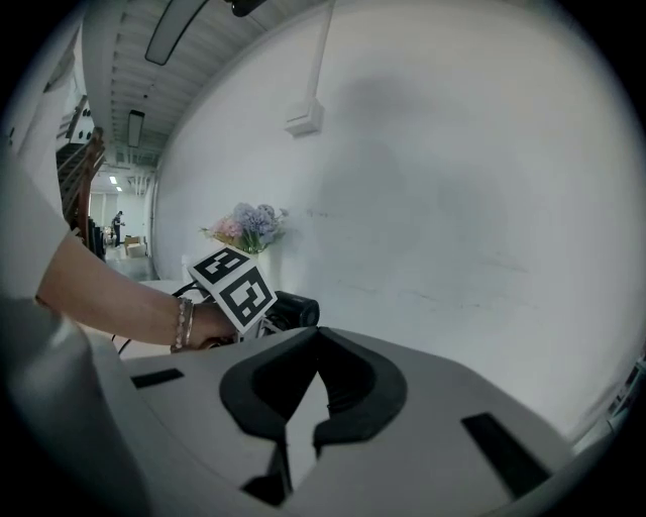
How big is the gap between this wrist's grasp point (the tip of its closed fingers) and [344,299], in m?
0.244

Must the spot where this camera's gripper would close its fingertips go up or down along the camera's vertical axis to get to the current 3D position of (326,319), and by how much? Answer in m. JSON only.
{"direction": "down", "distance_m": 0.105}

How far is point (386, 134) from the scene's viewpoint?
255mm

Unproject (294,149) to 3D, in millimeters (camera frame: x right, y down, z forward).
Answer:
(-81, -290, 360)

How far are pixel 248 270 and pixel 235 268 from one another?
0.55 inches

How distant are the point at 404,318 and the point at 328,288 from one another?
180 mm

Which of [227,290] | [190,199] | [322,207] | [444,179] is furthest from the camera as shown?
[190,199]

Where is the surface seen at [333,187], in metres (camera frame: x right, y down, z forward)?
(0.021, -0.156, 0.324)

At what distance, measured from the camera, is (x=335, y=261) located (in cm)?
34.2

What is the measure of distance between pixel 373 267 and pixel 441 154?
0.859 feet

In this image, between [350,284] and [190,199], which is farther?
[190,199]

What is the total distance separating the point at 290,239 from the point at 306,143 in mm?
258

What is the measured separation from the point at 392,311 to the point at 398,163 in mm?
301

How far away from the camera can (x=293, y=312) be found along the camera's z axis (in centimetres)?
28.3

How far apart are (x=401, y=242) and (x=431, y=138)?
22.1cm

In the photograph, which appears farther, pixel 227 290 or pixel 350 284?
pixel 350 284

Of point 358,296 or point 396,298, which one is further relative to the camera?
point 358,296

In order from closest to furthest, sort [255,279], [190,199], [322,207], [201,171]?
[255,279], [322,207], [201,171], [190,199]

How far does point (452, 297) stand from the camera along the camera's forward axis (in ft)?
0.767

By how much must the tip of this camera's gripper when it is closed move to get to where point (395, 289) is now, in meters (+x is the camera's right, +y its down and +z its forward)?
(0.150, 0.012, 0.179)

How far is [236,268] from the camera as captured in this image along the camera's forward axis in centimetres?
14.7

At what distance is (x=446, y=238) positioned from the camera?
0.766ft

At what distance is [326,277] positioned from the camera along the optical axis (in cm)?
35.6

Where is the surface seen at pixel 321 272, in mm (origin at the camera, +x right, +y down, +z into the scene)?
(-6, 37, 361)

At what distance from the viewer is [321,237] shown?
35.1cm

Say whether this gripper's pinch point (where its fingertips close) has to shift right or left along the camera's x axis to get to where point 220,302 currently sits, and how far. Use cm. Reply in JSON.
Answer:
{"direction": "left", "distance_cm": 9.1}

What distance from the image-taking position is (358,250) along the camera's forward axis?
31.4 cm
